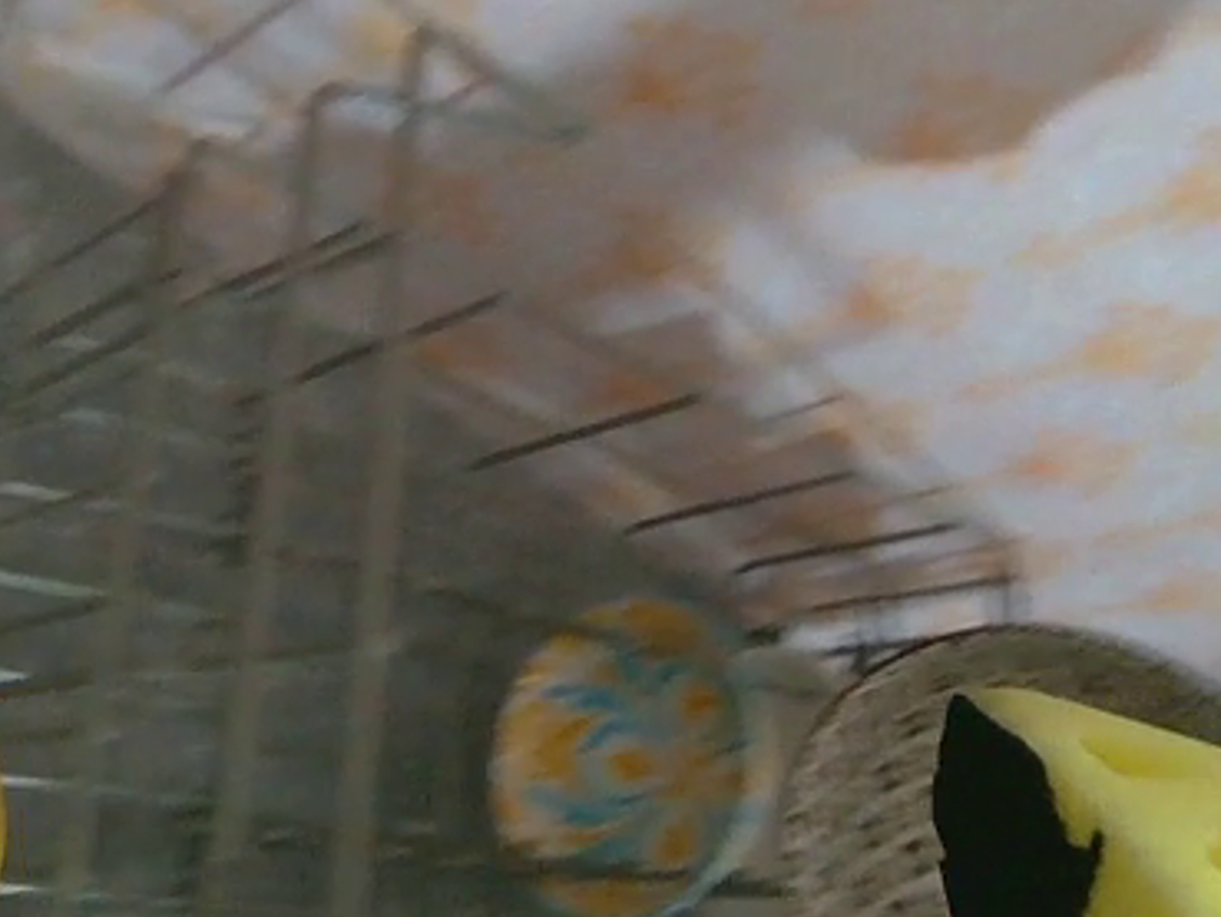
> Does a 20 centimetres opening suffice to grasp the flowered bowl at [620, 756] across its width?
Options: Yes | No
Yes
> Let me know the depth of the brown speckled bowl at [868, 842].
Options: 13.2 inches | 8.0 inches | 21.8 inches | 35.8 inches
13.2 inches
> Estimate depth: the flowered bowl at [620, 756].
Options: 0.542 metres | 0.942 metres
0.542 metres
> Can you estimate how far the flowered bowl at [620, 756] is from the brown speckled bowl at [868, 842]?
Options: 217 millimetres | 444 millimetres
217 millimetres
